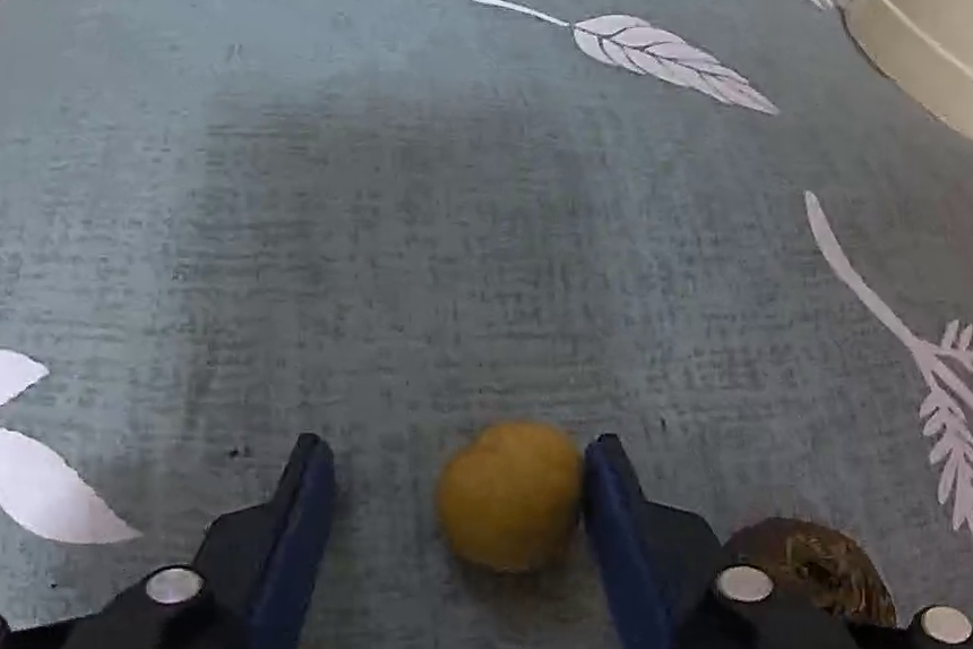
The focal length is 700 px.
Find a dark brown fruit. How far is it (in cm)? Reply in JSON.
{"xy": [812, 564], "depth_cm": 10.2}
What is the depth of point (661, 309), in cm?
15.9
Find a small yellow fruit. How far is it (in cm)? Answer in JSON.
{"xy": [509, 496], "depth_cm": 10.8}
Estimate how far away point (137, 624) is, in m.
0.07
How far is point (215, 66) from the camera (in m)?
0.20
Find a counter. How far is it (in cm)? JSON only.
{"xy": [349, 241], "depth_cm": 16.0}
